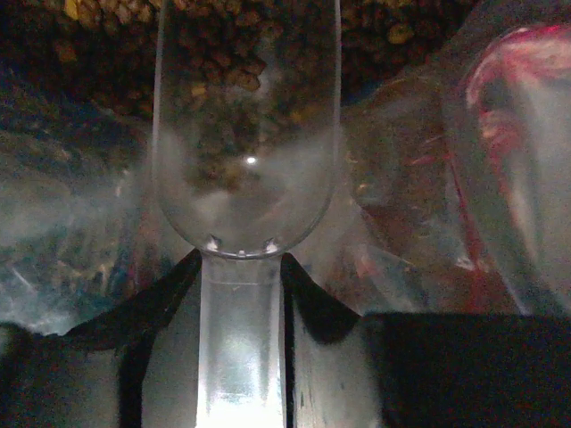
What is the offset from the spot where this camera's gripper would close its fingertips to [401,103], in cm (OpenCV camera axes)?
(6.4, -6.2, 1.1)

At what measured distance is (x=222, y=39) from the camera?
124mm

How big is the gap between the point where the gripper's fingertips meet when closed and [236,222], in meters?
0.02

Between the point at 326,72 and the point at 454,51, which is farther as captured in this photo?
the point at 454,51

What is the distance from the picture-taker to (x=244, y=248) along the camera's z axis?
131mm

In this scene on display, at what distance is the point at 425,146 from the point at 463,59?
3.6 cm

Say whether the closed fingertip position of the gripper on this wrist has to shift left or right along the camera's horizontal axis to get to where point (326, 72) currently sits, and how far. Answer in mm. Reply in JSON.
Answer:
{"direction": "right", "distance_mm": 31}

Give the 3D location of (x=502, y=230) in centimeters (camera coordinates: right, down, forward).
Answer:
(8.4, 0.6, 15.4)

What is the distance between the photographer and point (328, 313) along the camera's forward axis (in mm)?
85

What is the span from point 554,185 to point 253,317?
12.6cm

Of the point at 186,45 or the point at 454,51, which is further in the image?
the point at 454,51

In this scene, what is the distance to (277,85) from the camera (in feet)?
0.42

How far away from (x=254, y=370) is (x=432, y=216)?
9.1cm

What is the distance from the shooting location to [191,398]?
108 mm

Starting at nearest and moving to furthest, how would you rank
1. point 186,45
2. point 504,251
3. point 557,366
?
point 557,366 → point 186,45 → point 504,251

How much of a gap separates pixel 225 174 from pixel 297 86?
0.127 feet

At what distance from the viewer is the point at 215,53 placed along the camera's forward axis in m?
0.12

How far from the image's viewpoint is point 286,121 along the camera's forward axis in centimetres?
13.1

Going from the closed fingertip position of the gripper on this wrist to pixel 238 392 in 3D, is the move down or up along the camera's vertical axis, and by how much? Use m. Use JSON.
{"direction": "down", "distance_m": 0.042}

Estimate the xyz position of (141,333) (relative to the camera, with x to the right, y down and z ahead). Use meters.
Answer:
(-0.026, 0.022, 0.067)

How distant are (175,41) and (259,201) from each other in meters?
0.06

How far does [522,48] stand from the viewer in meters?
0.15

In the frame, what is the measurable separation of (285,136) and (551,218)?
0.11m

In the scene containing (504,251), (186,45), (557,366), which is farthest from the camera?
(504,251)

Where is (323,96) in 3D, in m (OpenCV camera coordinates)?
(0.013, -0.041, 0.134)

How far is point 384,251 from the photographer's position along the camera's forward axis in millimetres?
159

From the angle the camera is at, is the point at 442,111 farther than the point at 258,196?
Yes
